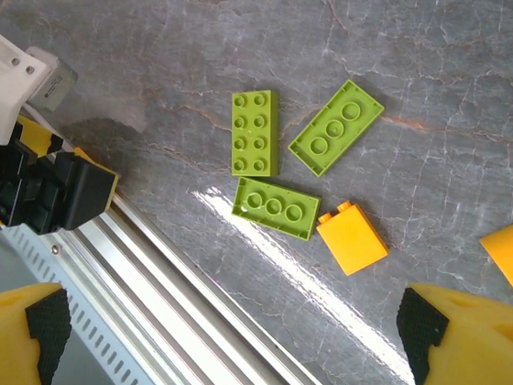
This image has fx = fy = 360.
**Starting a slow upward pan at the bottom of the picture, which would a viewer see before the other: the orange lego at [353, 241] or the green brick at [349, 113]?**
the orange lego

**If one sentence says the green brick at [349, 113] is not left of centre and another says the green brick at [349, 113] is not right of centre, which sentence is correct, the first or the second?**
the first

